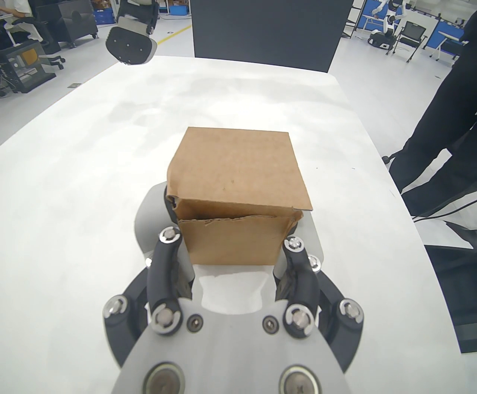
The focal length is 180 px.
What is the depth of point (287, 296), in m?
0.072
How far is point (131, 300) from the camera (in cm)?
7.3
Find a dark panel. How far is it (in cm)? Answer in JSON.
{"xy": [261, 33], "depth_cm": 83.4}
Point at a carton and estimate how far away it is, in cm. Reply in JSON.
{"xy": [239, 175], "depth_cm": 10.7}
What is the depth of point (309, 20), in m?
0.765
